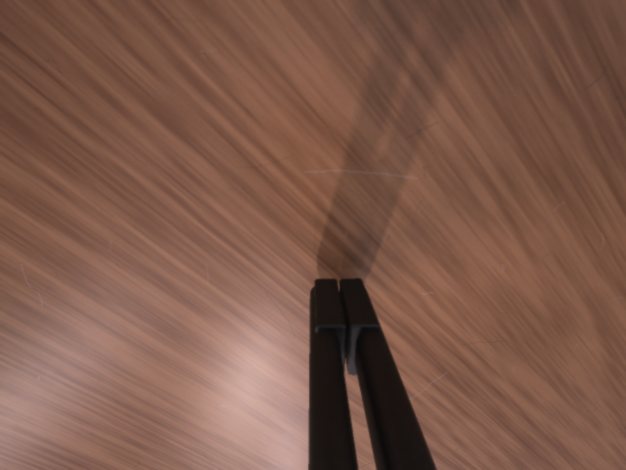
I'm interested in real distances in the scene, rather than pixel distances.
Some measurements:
> How far does the spot at column 333, row 200 sit from the spot at column 249, row 440? Spell it out.
One hundred thirty-eight millimetres
> Guess how far the spot at column 140, row 321 is from the lens. Spell it out.
One hundred eight millimetres
> Depth-wise, the spot at column 249, row 440 or the spot at column 333, row 200: which comes first?
The spot at column 333, row 200
> Is it the spot at column 465, row 256 or the spot at column 198, row 425 that's closer to the camera?
The spot at column 465, row 256
> What's the depth of the spot at column 359, row 168 in this frame? Spell it out.
Eighty-eight millimetres
